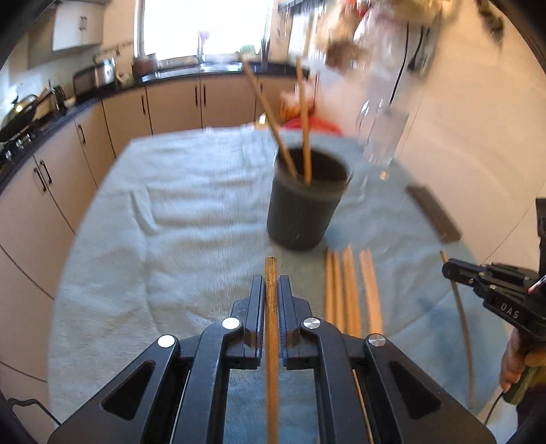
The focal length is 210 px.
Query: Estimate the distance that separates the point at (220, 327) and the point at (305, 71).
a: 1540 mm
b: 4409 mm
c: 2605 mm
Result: a: 1540 mm
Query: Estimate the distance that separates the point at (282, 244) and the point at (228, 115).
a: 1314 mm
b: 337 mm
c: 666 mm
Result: a: 1314 mm
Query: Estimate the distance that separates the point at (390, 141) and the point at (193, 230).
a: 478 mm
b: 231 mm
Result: a: 478 mm
